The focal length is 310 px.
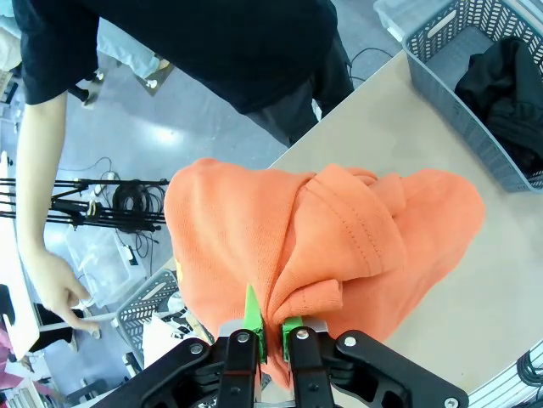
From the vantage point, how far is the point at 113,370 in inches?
82.17

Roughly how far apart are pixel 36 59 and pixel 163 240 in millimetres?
1680

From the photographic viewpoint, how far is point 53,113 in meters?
0.34

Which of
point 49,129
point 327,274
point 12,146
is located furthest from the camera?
point 12,146

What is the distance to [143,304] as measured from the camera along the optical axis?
0.64 m

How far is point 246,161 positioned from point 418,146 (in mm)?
1229

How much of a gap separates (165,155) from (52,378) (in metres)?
3.38

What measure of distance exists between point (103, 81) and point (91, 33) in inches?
100.50

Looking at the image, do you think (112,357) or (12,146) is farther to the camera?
(12,146)

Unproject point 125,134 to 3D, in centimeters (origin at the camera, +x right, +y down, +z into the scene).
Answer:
(-110.4, -53.1, 211.7)

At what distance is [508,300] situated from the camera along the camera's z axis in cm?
39.7

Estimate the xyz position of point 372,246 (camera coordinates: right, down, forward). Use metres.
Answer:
(0.043, 0.017, 0.122)

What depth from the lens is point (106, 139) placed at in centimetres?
222.6

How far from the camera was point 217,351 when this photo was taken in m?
0.10

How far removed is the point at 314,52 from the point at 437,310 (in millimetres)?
544

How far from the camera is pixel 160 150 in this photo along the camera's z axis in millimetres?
1931

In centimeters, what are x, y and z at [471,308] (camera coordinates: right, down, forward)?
(34.5, 17.7, 42.7)

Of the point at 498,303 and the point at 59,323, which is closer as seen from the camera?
the point at 498,303

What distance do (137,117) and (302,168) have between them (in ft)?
6.31

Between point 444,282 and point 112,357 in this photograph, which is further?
point 112,357

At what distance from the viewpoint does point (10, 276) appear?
4.043 feet

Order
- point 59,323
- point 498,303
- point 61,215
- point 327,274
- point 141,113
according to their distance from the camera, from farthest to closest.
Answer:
point 141,113 → point 59,323 → point 61,215 → point 498,303 → point 327,274

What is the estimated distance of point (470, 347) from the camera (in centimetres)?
41.8
